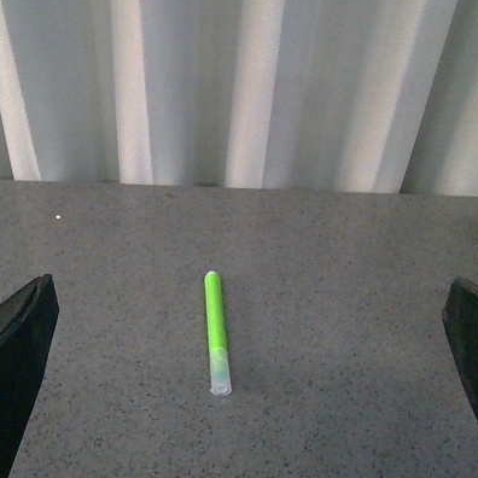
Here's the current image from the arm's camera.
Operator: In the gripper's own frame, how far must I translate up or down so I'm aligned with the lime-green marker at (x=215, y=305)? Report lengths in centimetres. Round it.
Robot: down: 25 cm
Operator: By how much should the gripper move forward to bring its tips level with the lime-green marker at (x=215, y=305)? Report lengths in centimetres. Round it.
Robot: 26 cm
